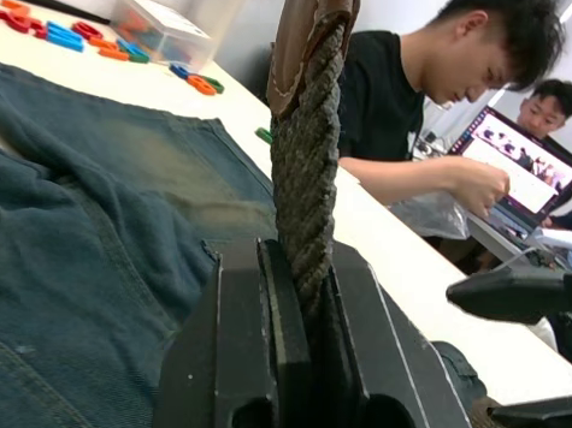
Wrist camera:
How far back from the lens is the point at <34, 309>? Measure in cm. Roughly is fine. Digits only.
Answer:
23
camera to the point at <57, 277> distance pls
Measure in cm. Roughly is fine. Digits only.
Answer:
25
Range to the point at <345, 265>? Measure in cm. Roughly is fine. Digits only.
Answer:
7
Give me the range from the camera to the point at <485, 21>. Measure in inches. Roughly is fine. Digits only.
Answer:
37
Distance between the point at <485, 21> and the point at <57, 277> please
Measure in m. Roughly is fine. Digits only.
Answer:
0.94
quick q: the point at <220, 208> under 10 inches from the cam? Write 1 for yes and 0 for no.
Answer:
0
